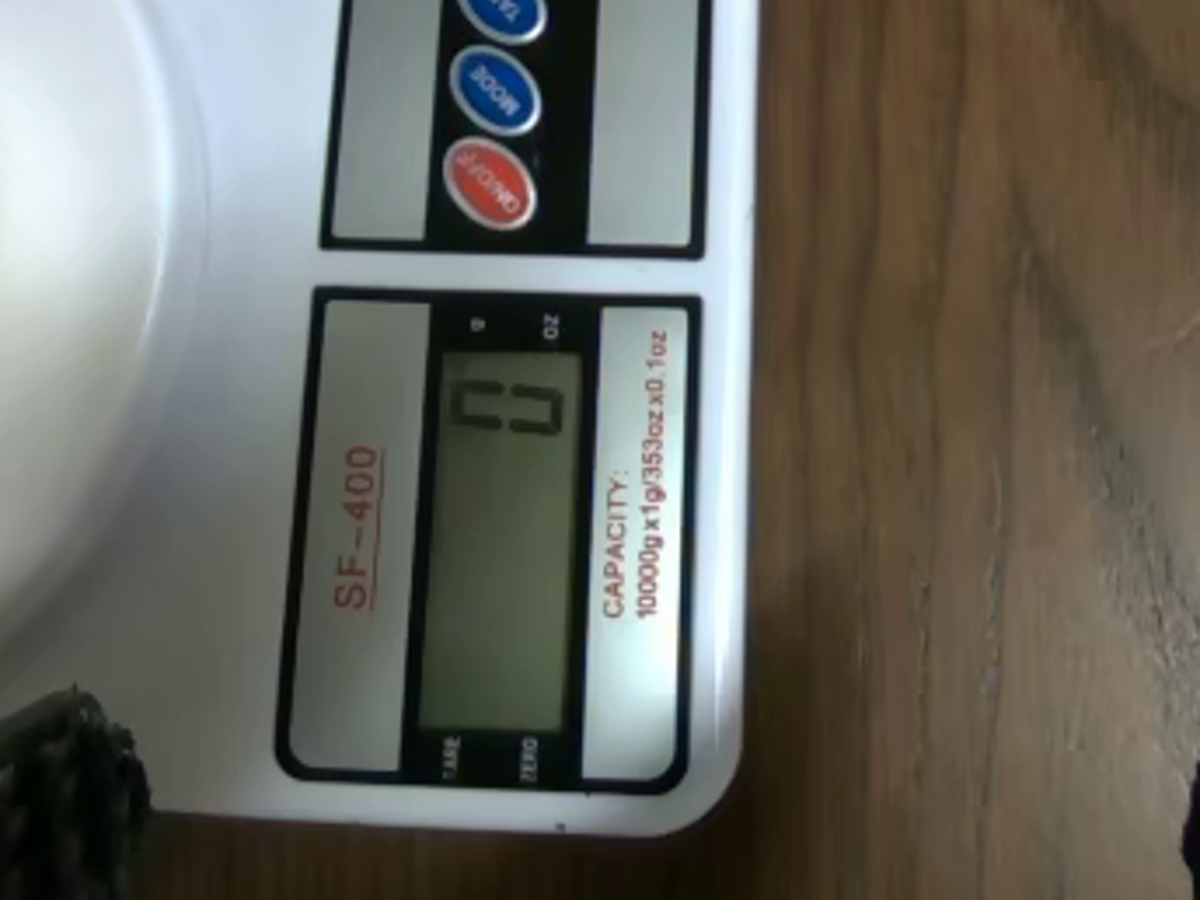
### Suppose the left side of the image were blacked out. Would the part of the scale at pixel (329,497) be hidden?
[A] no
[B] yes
B

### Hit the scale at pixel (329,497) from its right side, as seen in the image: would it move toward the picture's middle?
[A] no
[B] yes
A

